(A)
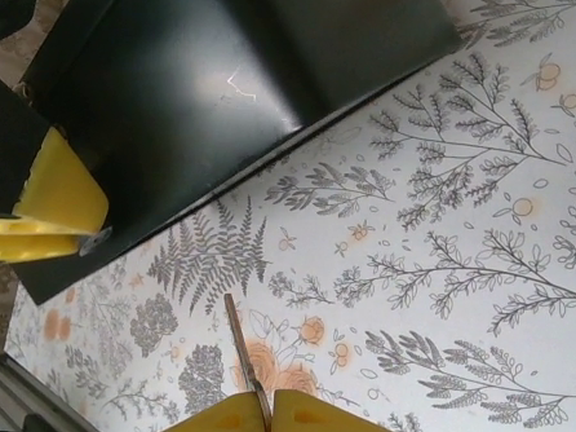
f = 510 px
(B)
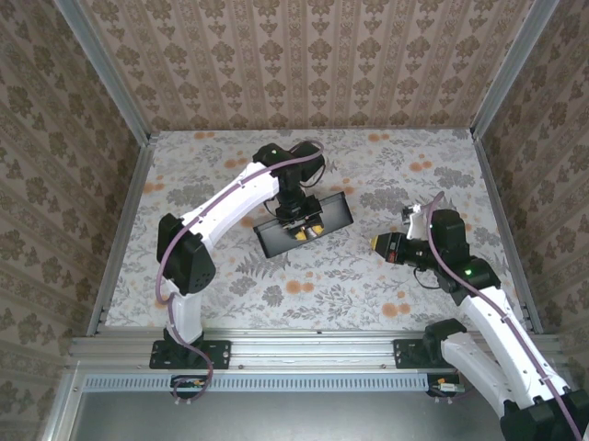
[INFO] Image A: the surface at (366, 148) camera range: 328 mm
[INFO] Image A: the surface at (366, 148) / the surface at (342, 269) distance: 79 mm
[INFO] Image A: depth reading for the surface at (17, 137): 166 mm
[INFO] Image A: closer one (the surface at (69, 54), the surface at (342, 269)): the surface at (69, 54)
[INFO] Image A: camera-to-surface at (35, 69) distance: 206 mm
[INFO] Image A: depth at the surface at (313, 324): 327 mm
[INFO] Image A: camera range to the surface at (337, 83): 159 mm
